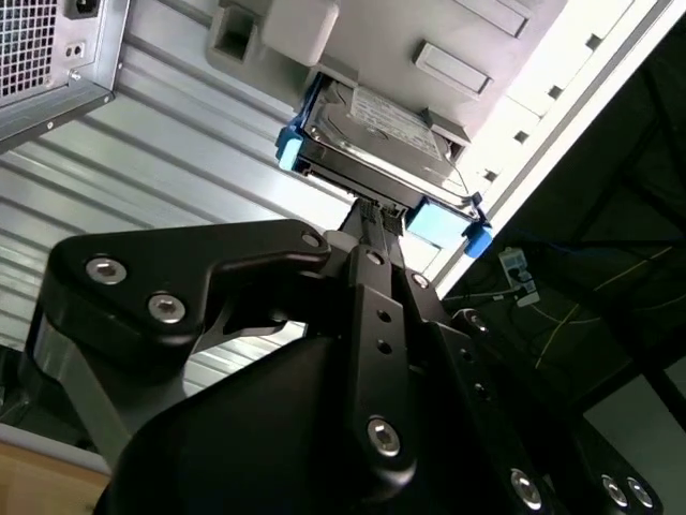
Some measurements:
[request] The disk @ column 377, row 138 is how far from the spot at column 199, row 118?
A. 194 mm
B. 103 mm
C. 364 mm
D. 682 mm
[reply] A.
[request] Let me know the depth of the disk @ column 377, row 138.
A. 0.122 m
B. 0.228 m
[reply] B.
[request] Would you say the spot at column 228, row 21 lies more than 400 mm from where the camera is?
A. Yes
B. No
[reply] B.
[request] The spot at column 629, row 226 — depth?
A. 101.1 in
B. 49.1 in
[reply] B.
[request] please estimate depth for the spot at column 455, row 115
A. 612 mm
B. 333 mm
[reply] B.
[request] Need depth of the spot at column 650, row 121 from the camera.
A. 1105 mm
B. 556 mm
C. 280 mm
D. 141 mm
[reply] A.
